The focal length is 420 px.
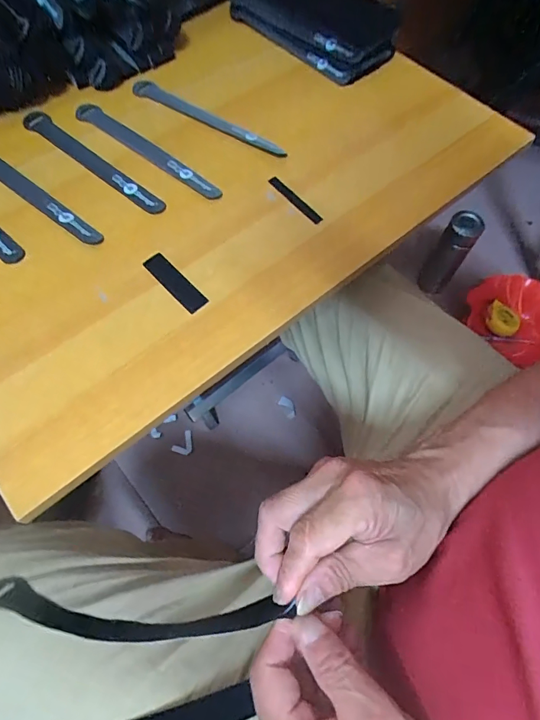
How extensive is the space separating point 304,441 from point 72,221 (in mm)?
581

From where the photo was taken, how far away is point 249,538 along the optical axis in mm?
774

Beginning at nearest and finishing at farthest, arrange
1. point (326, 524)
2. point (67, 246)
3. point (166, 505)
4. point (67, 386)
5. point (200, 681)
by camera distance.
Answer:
point (326, 524), point (200, 681), point (67, 386), point (67, 246), point (166, 505)

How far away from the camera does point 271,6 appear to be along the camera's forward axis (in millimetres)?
471

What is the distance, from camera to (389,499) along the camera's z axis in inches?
9.33

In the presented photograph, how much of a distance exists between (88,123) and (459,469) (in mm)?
474

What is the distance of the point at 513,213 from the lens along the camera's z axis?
1.046 metres

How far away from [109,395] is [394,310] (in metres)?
0.287

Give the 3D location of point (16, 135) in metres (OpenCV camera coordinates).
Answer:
(-0.253, -0.225, 0.420)

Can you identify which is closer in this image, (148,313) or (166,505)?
(148,313)

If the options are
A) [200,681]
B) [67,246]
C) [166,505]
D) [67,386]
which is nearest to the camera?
[200,681]

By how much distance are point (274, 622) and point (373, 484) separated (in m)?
0.096

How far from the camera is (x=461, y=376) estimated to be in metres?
0.400

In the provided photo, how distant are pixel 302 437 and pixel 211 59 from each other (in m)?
0.616

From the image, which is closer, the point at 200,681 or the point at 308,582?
the point at 308,582

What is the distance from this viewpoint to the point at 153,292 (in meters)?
0.350

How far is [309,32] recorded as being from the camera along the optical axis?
1.530 feet

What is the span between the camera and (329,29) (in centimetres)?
45.0

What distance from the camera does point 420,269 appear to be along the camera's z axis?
0.884 m

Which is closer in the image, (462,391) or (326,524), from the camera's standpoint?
(326,524)

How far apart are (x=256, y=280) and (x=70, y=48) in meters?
0.319

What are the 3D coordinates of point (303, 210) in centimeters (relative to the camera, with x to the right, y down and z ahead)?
(3.2, -13.9, 39.0)

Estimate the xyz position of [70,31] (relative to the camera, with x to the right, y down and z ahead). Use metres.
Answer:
(-0.198, -0.327, 0.417)
